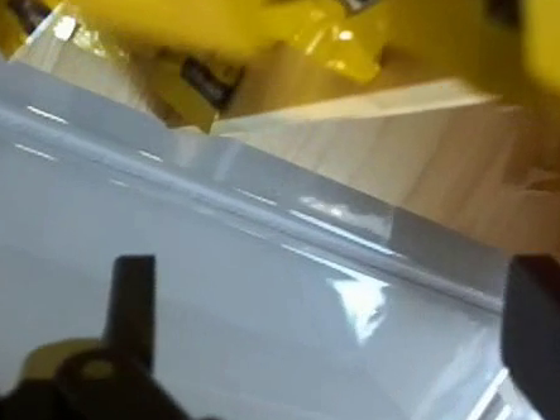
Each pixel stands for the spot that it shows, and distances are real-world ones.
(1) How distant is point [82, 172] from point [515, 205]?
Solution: 14.0 cm
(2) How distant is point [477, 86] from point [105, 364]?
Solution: 6.6 cm
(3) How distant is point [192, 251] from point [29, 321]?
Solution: 6.0 cm
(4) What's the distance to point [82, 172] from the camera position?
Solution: 28.8 cm
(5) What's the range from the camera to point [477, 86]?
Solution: 7.6 cm
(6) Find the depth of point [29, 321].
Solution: 30.5 cm
